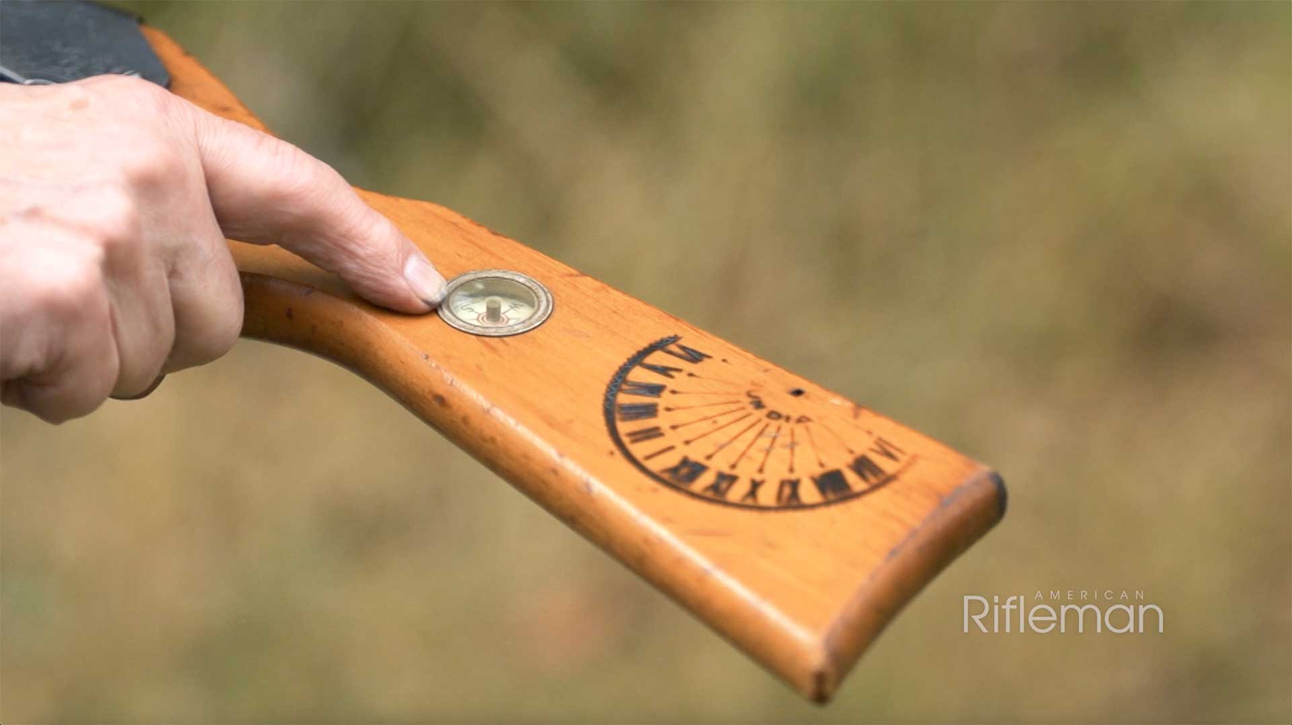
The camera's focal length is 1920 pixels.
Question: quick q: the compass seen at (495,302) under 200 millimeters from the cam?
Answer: No.

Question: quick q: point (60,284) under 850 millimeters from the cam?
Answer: Yes.

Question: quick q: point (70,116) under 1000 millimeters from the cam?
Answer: Yes.

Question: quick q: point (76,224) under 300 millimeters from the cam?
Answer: No.

